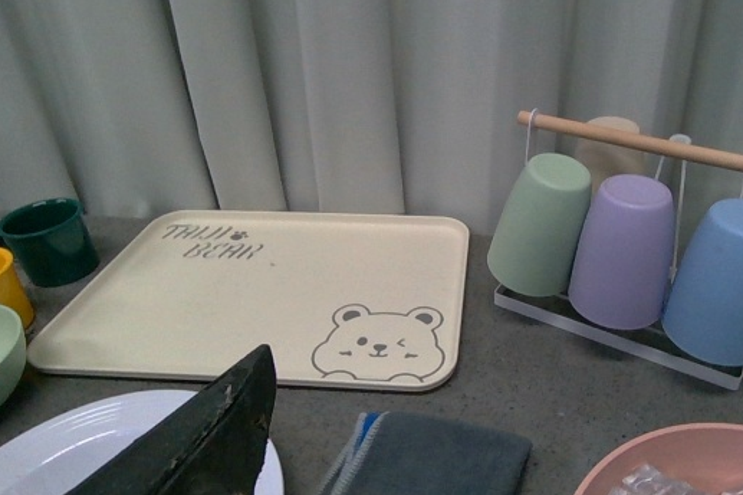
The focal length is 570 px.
Robot, how far forward along the tool axis is the grey folded cloth seen at (437, 484) from your fingertips?
[A] 34.5 cm
[B] 7.8 cm
[C] 3.7 cm
[D] 16.4 cm
Answer: [D]
Tell me the sideways offset of the grey folded cloth seen at (437, 484) relative to the end effector.
Answer: Left by 1.8 cm
